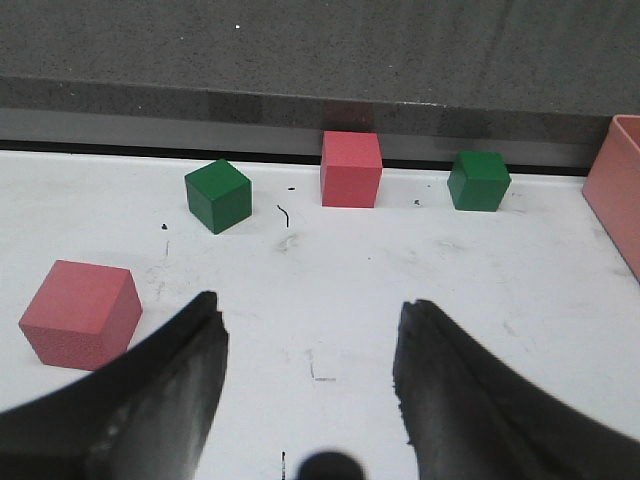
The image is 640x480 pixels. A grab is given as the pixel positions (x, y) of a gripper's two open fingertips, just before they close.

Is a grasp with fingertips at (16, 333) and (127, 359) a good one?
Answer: Yes

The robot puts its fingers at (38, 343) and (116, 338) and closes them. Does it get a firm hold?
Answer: No

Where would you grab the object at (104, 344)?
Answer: [[32, 358], [139, 287]]

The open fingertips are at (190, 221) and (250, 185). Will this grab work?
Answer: Yes

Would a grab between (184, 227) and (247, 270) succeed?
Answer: No

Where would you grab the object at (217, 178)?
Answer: [[183, 192], [256, 210]]

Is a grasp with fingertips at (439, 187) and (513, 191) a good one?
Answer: Yes

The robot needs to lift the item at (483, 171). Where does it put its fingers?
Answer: [[440, 192], [511, 185]]

